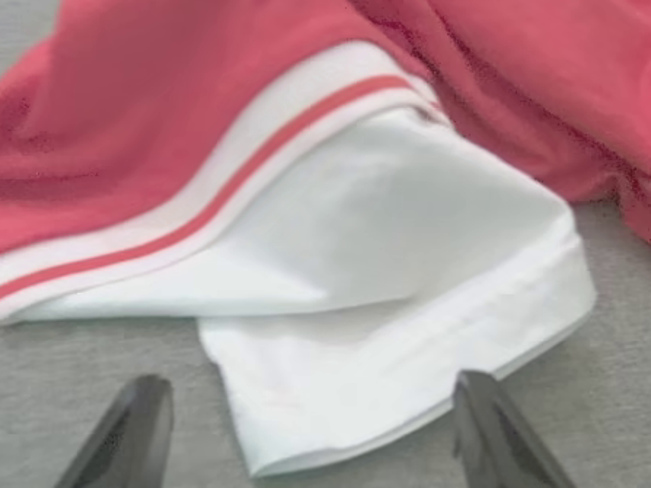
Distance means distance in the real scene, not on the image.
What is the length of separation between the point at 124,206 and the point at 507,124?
0.366 feet

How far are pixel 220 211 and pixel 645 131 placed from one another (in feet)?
0.413

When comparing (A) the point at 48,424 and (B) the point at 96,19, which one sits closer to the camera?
(A) the point at 48,424

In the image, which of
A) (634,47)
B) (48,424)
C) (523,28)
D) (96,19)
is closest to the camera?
(48,424)

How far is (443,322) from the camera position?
0.164m

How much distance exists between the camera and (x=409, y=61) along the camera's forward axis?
0.196 m

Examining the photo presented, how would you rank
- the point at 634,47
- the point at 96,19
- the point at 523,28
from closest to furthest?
the point at 96,19, the point at 523,28, the point at 634,47

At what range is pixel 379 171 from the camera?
0.524 feet

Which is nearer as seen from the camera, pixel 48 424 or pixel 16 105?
pixel 48 424

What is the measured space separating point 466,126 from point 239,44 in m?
0.080

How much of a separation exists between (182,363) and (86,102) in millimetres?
64

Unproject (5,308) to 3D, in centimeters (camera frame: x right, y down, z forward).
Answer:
(-6.9, 1.4, 15.0)

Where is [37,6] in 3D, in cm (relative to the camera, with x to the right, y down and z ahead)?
(-10.1, -8.3, 25.9)

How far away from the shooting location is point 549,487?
0.264ft

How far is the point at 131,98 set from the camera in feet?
0.555

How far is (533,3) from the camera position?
8.43 inches

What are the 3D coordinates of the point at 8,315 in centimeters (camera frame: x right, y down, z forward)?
(-6.8, 1.5, 15.0)

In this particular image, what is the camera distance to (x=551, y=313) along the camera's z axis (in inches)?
6.39

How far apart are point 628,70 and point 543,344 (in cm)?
10.8

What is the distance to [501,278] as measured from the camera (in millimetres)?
166

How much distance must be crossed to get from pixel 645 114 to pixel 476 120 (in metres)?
0.051

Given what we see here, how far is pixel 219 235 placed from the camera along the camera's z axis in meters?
0.172
